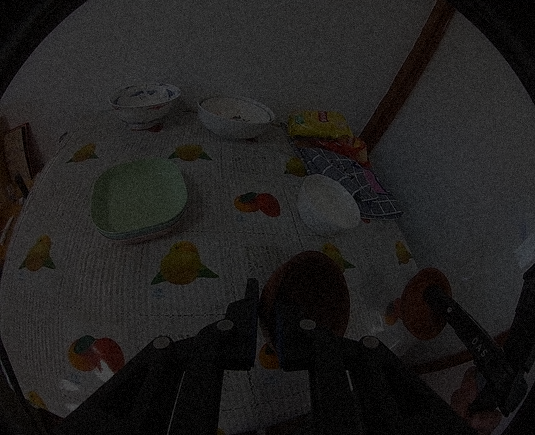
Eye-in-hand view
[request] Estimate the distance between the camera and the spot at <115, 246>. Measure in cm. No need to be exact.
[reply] 23 cm
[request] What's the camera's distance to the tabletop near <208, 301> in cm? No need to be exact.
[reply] 24 cm
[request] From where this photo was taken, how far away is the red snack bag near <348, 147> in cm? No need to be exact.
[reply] 54 cm
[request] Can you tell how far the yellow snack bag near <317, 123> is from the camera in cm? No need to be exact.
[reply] 50 cm
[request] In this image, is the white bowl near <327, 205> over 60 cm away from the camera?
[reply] no
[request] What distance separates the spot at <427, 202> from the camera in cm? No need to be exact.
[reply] 50 cm
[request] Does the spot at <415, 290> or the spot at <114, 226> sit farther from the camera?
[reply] the spot at <114, 226>
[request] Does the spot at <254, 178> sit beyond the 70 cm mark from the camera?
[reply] no
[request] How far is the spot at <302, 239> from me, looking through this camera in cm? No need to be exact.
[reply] 35 cm
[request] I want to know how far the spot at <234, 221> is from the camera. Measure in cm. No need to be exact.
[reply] 32 cm
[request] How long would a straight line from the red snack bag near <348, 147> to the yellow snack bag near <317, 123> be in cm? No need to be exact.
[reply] 12 cm
